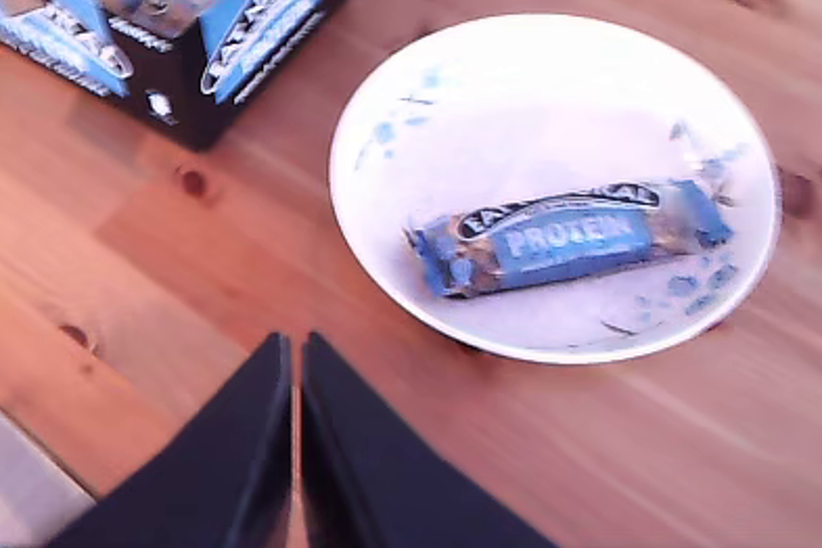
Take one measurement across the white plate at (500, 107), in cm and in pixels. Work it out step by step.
Physical size ≈ 19.2 cm
Opposite edges: (331, 189), (777, 189)
Size in pixels = 777 − 331 = 446 px
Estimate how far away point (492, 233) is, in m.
0.42
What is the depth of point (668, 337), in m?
0.37
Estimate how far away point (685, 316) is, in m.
0.39
